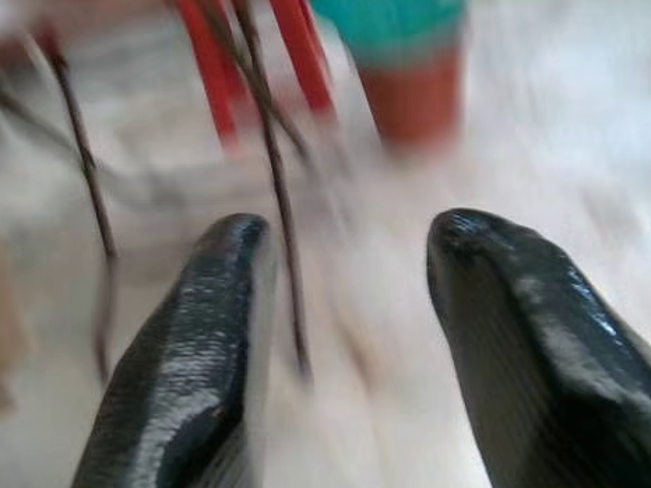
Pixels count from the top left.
Calculate the distance from pixel 316,467 to pixel 604,312. [mm] Tell me briefly.
Answer:
Around 886 mm.
Depth reading at pixel 382,480? [mm] Tell me briefly.
Answer:
Approximately 845 mm.
In the actual world, pixel 404,443 is how far from pixel 382,480? [mm] Tell me briefly.
Answer:
About 66 mm.
